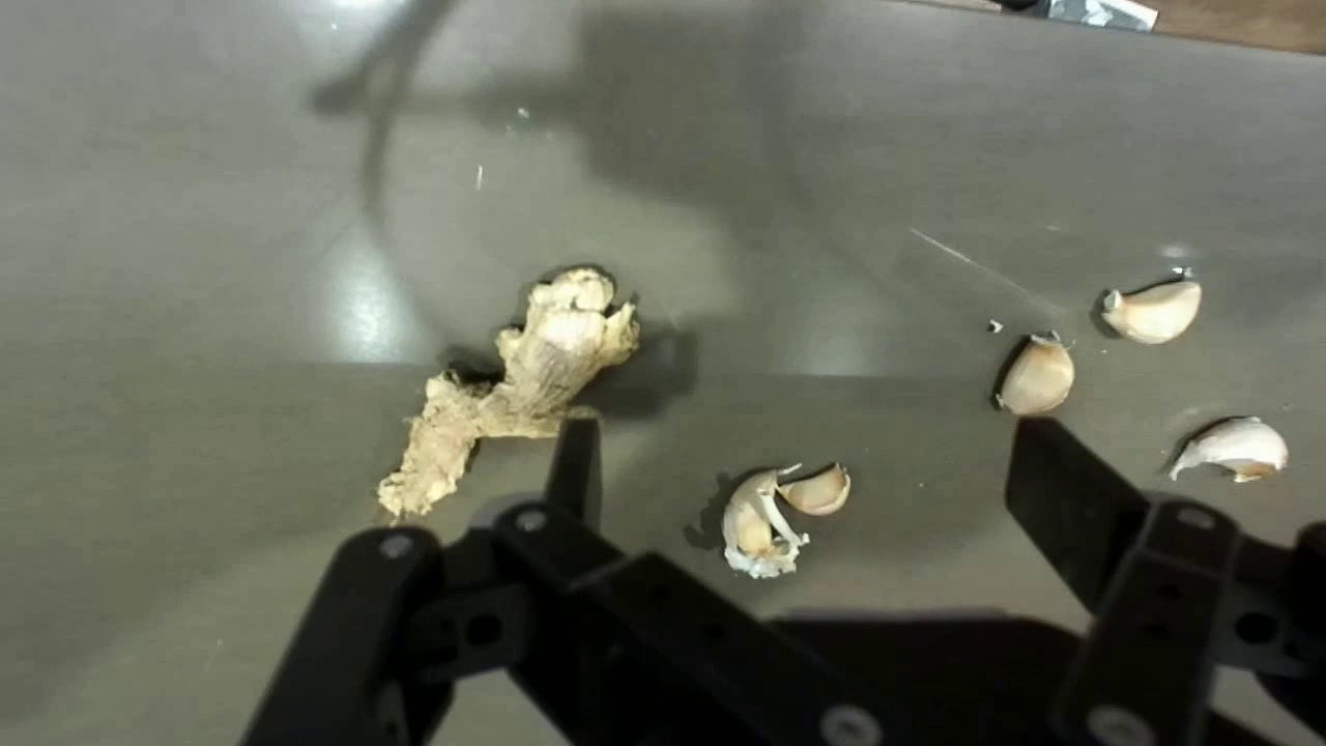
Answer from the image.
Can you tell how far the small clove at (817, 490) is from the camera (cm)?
Roughly 26.8 centimetres.
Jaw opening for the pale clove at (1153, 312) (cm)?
Something like 2.1 centimetres.
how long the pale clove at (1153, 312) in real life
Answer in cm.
close to 3.4 centimetres
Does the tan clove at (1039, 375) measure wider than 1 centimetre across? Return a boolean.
true
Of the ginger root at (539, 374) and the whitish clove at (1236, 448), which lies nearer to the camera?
That would be the ginger root.
